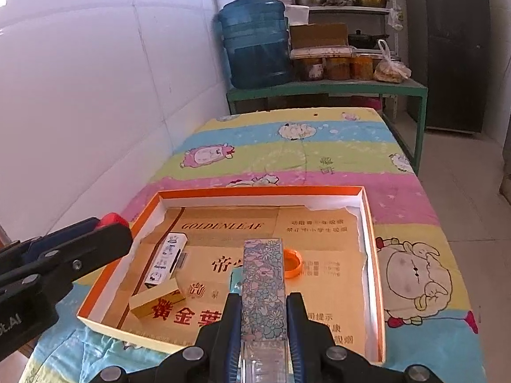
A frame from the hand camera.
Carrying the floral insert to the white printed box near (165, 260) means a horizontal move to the left in the frame.
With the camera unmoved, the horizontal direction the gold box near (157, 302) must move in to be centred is right.
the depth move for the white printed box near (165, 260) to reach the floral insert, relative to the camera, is closer
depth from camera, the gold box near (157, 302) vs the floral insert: farther
